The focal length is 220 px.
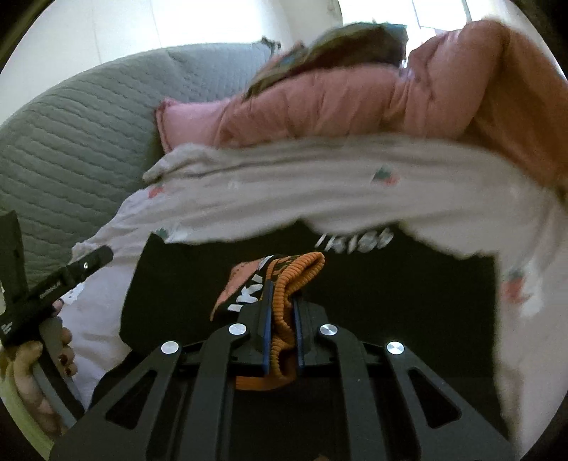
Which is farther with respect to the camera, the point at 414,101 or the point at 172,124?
the point at 172,124

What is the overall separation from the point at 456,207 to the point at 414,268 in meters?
0.148

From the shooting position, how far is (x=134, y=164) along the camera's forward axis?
605 millimetres

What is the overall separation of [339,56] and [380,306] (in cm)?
56.5

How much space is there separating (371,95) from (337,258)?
14.66 inches

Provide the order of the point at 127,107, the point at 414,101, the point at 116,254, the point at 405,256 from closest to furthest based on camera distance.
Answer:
the point at 405,256 → the point at 414,101 → the point at 116,254 → the point at 127,107

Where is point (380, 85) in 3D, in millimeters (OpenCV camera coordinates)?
(215, -325, 361)

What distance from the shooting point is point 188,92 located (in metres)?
0.756

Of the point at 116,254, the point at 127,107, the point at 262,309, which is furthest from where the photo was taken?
the point at 127,107

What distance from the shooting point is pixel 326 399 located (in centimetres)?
13.1

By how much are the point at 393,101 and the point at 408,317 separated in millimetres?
427

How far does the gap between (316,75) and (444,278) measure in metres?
0.520

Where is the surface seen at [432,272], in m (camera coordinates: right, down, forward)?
(0.165, 0.043, 0.196)

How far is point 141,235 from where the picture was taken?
391mm

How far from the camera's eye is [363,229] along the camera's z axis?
272mm

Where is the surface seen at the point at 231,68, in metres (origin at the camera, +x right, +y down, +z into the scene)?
(-0.290, -0.936, 0.956)

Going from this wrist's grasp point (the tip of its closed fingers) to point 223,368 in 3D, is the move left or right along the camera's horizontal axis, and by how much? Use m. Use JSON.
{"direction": "left", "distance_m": 0.020}

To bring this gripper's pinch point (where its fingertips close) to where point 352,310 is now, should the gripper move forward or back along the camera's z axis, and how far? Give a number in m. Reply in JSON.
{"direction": "forward", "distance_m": 0.062}

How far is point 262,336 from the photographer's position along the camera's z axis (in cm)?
7.6

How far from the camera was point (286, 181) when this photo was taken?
0.419 metres

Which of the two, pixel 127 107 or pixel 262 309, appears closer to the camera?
pixel 262 309

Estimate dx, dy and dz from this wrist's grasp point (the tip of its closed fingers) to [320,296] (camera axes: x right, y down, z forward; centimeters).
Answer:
(3.7, 2.8, 8.3)

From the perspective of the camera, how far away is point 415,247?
0.226 metres

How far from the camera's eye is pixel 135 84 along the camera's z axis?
1.777 feet

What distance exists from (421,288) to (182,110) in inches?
34.65

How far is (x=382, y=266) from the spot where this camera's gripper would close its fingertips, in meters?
0.144
